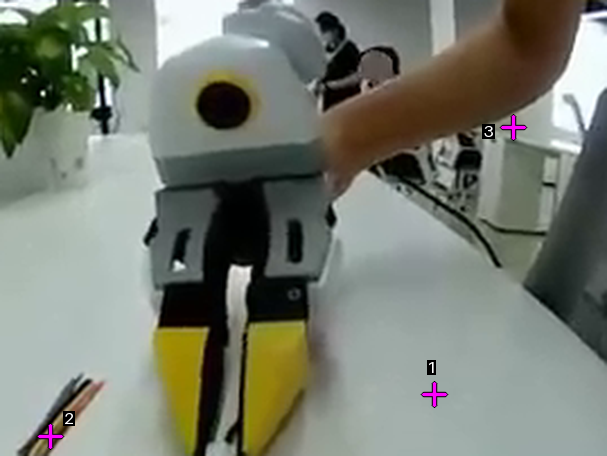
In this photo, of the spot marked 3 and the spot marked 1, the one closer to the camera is the spot marked 1.
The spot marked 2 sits 144 mm from the camera.
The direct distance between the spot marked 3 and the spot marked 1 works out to 4788 mm.
